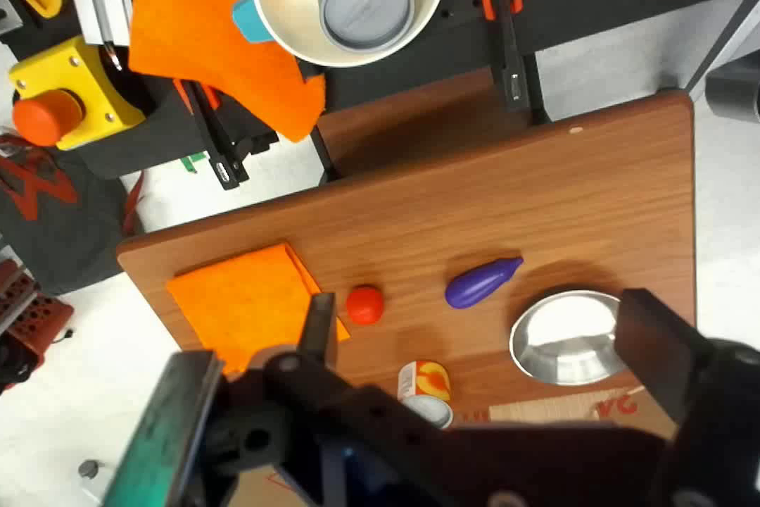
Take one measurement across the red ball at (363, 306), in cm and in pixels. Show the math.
Real span ≈ 4.4 cm
Opposite edges: (363, 284), (363, 325)
Apparent span = 325 − 284 = 41 px
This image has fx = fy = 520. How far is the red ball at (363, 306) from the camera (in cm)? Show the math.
Distance from the camera = focal length × real span ÷ apparent span = 520 × 4.4 ÷ 41 = 55.8 cm
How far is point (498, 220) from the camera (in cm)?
51.7
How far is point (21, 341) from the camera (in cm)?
139.7
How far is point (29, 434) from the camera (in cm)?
191.8
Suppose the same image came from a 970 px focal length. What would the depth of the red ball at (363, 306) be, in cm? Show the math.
Distance from the camera = focal length × real span ÷ apparent span = 970 × 4.4 ÷ 41 = 104.1 cm
